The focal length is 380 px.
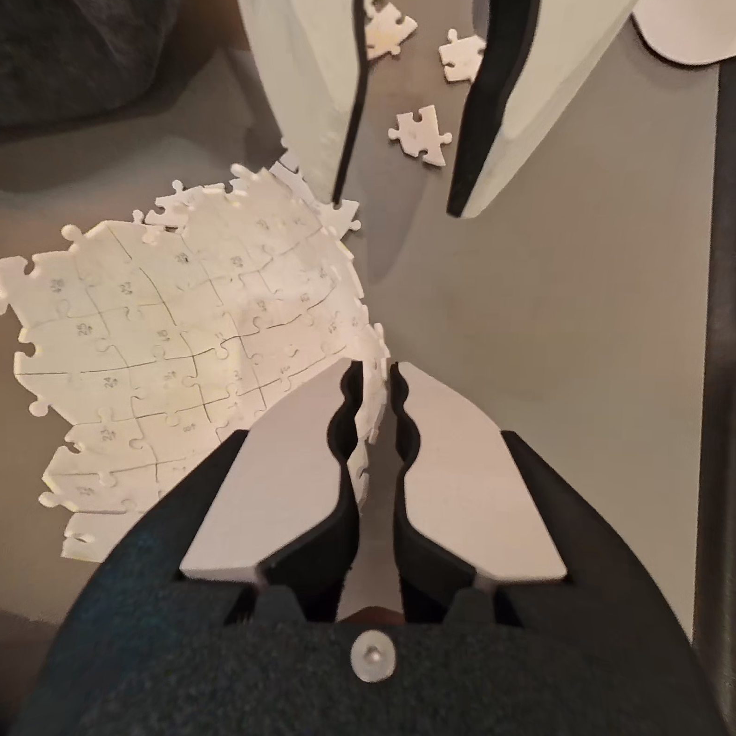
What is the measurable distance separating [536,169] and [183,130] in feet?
0.681

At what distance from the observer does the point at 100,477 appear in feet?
0.463

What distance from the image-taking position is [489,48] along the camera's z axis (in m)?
0.080

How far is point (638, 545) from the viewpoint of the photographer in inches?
6.82

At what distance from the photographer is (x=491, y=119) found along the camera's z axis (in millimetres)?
77

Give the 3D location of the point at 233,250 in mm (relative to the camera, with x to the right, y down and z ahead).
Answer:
(-56, -49, 166)

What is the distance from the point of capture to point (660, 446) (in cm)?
18.4

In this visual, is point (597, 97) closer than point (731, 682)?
No

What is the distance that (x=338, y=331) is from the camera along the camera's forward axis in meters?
0.172

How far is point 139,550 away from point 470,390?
162mm

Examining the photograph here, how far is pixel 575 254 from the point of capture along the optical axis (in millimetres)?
209

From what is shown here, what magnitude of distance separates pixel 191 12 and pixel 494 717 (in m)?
0.359

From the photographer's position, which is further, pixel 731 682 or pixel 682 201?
pixel 682 201

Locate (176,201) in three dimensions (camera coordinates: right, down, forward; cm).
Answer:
(-10.8, -9.3, 22.6)

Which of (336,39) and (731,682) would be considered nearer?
(336,39)

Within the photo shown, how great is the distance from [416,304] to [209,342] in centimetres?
10.7

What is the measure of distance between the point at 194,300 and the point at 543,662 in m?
0.175

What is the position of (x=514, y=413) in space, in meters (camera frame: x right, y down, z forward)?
(0.077, 0.025, 0.191)

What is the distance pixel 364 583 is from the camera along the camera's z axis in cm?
17.6

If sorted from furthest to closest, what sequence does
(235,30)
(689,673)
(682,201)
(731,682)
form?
(235,30) > (682,201) > (731,682) > (689,673)

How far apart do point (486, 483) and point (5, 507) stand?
24.3 cm

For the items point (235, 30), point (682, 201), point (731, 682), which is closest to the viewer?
point (731, 682)

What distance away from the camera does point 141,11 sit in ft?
0.625
